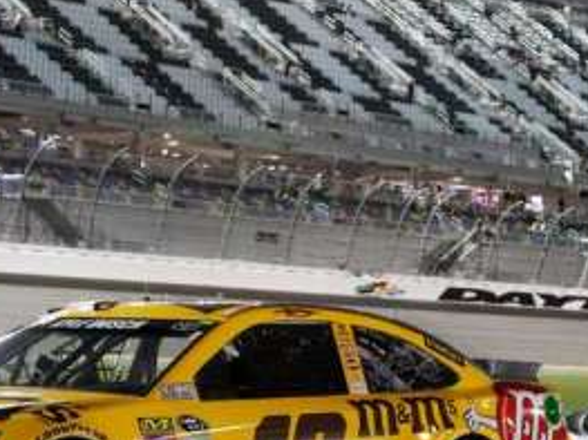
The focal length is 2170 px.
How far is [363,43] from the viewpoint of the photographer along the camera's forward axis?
67.8 meters

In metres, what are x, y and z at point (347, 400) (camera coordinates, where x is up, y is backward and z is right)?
(-0.88, -10.58, 0.26)

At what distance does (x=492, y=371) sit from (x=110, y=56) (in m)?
47.6

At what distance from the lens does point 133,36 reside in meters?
60.7

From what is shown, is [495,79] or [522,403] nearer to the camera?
[522,403]

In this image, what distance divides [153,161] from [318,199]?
287 centimetres

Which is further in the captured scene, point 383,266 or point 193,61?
point 193,61

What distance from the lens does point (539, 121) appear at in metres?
68.0

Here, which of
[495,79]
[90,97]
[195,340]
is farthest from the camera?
[495,79]

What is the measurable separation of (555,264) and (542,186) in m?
24.2

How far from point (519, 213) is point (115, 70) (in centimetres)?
1910

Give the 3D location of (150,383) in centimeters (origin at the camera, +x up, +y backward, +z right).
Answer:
(-73, -980, -64)

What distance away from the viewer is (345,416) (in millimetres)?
10508

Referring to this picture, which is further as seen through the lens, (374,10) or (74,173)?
(374,10)

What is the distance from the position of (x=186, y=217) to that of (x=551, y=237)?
9339mm

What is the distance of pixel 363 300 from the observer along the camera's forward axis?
122 feet

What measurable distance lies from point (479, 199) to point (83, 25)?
806 inches

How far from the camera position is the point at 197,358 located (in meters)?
10.0

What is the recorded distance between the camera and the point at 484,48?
7291 cm

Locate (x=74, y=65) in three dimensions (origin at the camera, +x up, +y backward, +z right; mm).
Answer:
(4046, -57087, -5741)

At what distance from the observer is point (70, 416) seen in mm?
9165

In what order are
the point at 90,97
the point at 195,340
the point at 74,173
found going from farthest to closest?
the point at 90,97 > the point at 74,173 > the point at 195,340

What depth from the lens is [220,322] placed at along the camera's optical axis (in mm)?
10304
